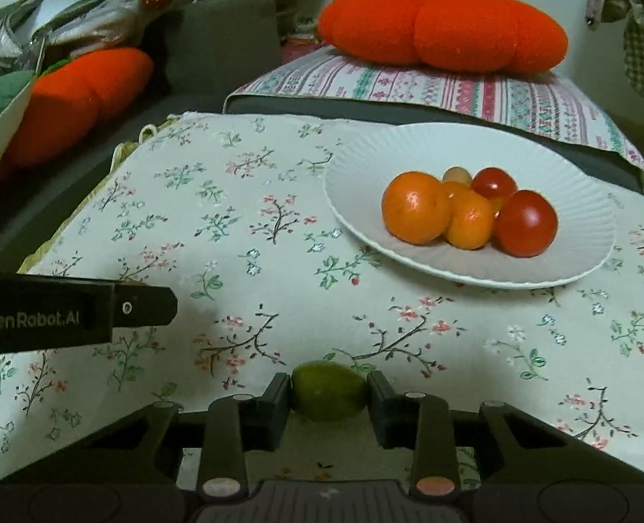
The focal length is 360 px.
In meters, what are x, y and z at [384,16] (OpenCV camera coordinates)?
(0.072, -0.297, 0.360)

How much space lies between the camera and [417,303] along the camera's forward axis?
8.15 inches

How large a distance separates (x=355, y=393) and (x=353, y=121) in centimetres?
33.6

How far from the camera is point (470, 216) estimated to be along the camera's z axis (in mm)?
206

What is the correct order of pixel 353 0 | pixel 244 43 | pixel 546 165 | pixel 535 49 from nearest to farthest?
1. pixel 546 165
2. pixel 535 49
3. pixel 353 0
4. pixel 244 43

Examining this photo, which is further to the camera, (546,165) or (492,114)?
(492,114)

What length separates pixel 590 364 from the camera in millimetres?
163

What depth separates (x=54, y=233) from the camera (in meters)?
0.33

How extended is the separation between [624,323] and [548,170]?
5.56 inches

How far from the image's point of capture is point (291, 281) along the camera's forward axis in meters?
0.23

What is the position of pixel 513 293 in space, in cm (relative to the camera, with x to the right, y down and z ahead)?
(12.1, 1.8, 20.7)

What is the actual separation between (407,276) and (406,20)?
321 mm

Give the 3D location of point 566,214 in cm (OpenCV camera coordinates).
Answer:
(18.0, -3.9, 22.4)

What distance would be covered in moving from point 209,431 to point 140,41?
668 mm

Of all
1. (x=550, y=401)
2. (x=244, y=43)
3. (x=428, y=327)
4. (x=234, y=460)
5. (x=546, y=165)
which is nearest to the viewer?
(x=234, y=460)

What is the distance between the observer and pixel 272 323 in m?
0.21

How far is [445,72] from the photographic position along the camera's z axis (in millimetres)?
398

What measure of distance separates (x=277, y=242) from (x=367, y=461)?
0.540 feet

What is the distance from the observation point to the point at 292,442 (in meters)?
0.15

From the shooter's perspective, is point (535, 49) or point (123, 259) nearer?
point (123, 259)

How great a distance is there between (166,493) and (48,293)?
60 mm

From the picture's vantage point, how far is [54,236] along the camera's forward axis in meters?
0.31

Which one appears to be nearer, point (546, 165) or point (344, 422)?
point (344, 422)
